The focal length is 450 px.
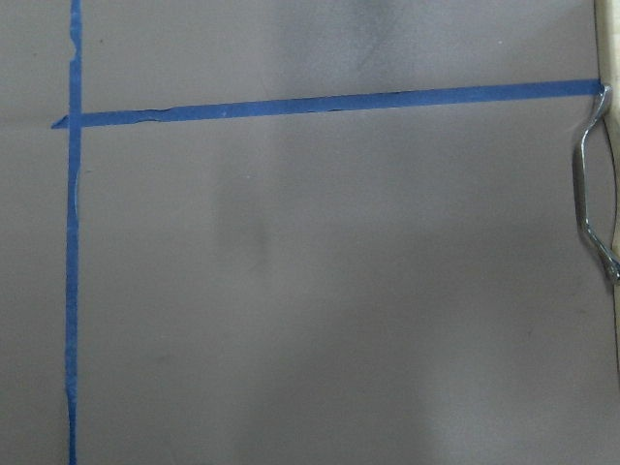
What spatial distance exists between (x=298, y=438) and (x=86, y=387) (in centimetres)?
15.6

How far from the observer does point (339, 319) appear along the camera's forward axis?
29.6 cm

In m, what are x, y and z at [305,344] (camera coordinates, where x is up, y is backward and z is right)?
(-0.076, -0.298, -0.004)

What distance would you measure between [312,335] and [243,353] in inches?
1.93

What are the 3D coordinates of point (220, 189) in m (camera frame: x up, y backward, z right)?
(0.029, -0.312, -0.063)

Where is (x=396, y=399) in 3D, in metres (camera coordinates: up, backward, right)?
(-0.108, -0.288, 0.055)

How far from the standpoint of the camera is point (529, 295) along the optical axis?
279 mm

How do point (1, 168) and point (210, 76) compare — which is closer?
point (210, 76)

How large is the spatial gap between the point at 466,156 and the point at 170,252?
0.691 ft

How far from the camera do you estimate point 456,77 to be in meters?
0.292

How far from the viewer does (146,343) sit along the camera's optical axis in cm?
31.4

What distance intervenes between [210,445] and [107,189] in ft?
0.636

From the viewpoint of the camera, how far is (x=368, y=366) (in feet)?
0.957

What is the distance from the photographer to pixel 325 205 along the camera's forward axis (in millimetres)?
300

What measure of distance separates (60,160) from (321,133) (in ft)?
0.637

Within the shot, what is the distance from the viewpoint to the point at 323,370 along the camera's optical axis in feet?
0.970

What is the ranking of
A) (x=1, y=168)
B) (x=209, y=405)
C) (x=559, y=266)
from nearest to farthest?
1. (x=559, y=266)
2. (x=209, y=405)
3. (x=1, y=168)

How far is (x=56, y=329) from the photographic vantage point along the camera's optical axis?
32.4 cm

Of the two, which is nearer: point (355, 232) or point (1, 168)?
point (355, 232)

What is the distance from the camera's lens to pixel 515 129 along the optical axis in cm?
28.5

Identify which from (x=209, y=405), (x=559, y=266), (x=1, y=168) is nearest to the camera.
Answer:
(x=559, y=266)

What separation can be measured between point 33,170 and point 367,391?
289 millimetres

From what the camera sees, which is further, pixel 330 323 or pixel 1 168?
pixel 1 168
